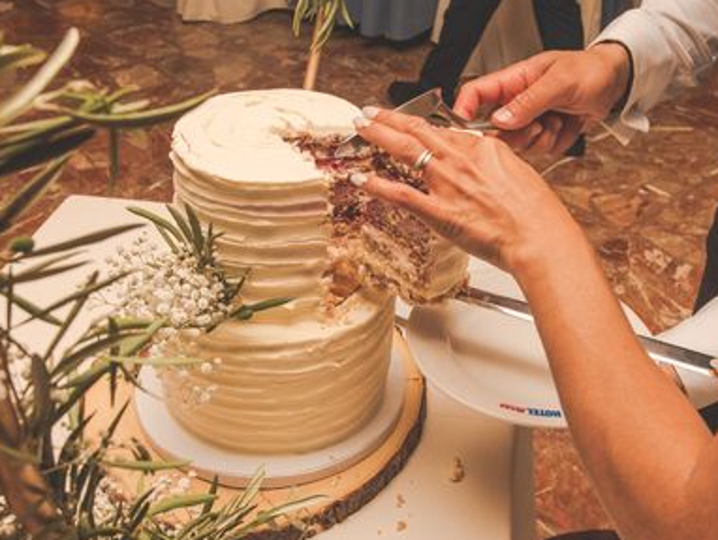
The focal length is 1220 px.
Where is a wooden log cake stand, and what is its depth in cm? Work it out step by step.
Position in the image: (309, 495)
Edge pixels: (91, 439), (399, 469)
Size in pixels = √((399 − 91)² + (469 − 439)²) = 309 px
True size ≈ 23.6 cm
Distance from the camera = focal length × true size / size in pixels = 1220 × 23.6 / 309 = 93.2 cm
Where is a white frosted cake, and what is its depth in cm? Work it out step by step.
Position in the image: (303, 264)
Edge pixels: (288, 91), (303, 448)
Size in pixels = √((303 − 288)² + (448 − 91)²) = 357 px
True size ≈ 26.3 cm
Distance from the camera = focal length × true size / size in pixels = 1220 × 26.3 / 357 = 89.9 cm
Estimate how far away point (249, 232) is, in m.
0.862
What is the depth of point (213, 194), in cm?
85.2
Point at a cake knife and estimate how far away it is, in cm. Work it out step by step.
Position in the image: (645, 341)
Edge pixels: (459, 292), (715, 371)
Size in pixels = √((715 − 459)² + (371 − 292)²) = 268 px
True size ≈ 19.3 cm
Distance from the camera = focal length × true size / size in pixels = 1220 × 19.3 / 268 = 87.9 cm
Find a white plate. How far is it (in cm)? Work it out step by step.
Position in the image: (489, 356)
Edge pixels: (414, 309), (564, 416)
Size in pixels = √((564 − 414)² + (416 − 309)²) = 184 px
True size ≈ 14.5 cm
Distance from the camera = focal length × true size / size in pixels = 1220 × 14.5 / 184 = 96.1 cm
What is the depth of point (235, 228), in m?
0.859
